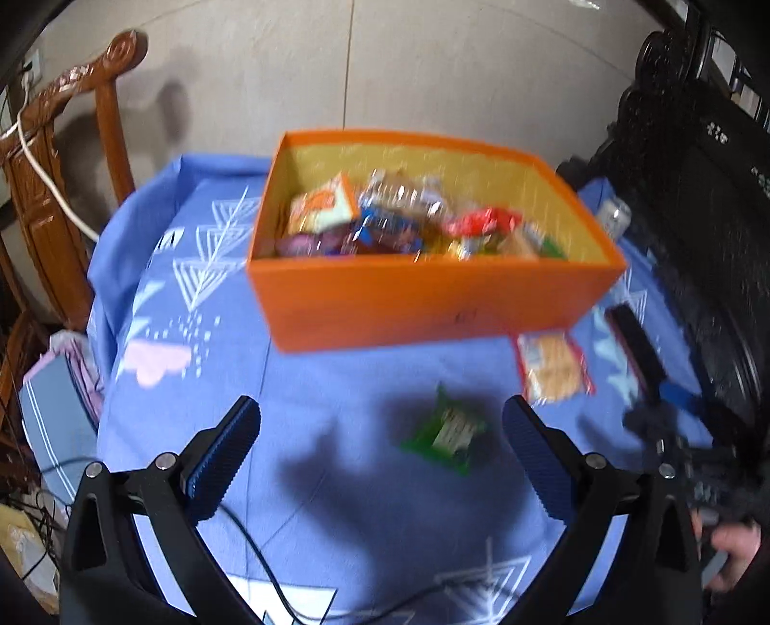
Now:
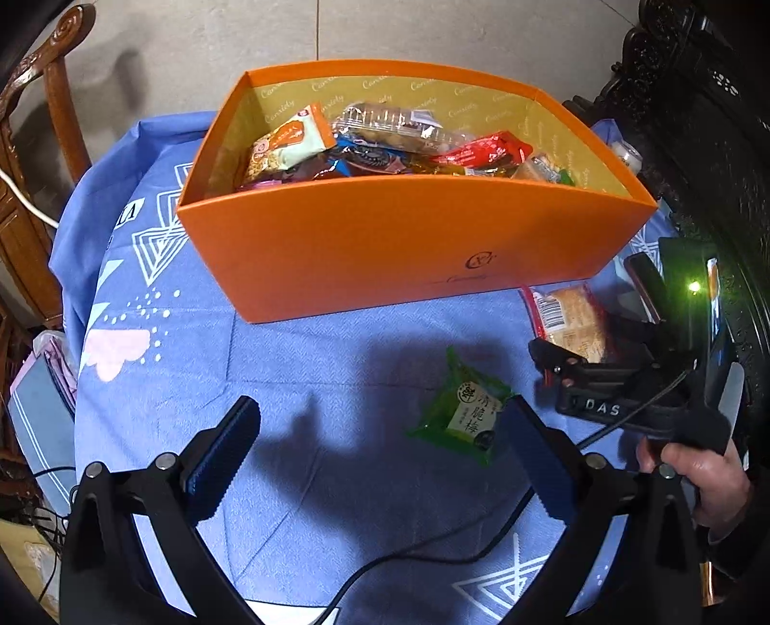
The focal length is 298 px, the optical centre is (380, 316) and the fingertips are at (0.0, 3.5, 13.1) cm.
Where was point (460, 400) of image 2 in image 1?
[444, 421]
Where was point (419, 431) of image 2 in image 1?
[412, 444]
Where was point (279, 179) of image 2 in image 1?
[313, 238]
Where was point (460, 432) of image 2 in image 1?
[443, 447]
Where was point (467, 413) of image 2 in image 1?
[449, 432]
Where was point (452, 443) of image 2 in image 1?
[436, 456]
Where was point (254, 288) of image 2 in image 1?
[290, 327]
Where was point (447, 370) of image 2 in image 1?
[436, 398]
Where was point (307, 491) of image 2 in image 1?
[318, 489]
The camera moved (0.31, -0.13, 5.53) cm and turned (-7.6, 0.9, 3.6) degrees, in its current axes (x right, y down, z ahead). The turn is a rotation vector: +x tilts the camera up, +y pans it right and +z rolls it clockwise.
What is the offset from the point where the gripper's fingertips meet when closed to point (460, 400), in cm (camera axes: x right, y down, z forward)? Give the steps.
In image 1: (444, 421)
Lens distortion: too large to triangulate
Estimated depth ≈ 15.9 cm
Right of the camera ≈ 4.5 cm
Down from the camera ≈ 4.8 cm
Offset = (right, down, depth) - fingertips = (4.5, 4.8, 15.9) - (0.0, 3.5, 13.1) = (4.5, 1.3, 2.8) cm
Would closing now pinch that exact spot? no
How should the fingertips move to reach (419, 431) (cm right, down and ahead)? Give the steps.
In image 1: (412, 444)
Lens distortion: too large to triangulate
Estimated depth ≈ 17.2 cm
Right of the camera ≈ 2.4 cm
Down from the camera ≈ 7.1 cm
Offset = (right, down, depth) - fingertips = (2.4, 7.1, 17.2) - (0.0, 3.5, 13.1) = (2.4, 3.6, 4.1) cm
Would closing now pinch that exact spot? no
